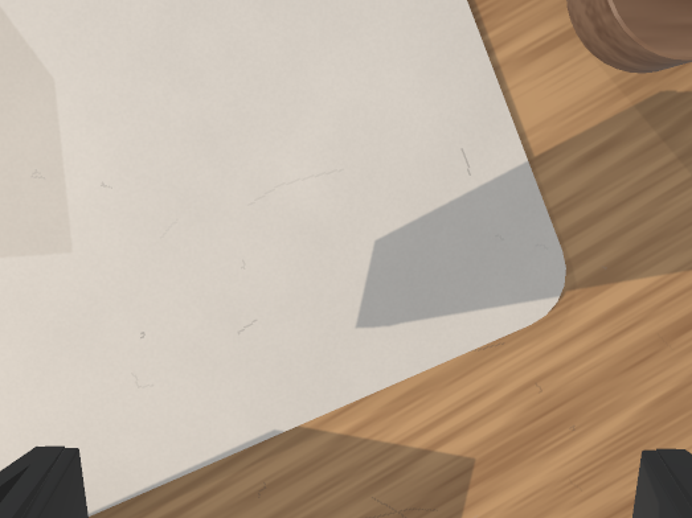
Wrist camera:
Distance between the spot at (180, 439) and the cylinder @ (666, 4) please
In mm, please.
136 mm

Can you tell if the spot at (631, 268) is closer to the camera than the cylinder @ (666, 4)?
nope

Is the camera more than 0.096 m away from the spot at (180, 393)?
yep

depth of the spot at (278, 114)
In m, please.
0.176 m

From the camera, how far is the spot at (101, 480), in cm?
18.1 cm

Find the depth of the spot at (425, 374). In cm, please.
18.6 cm

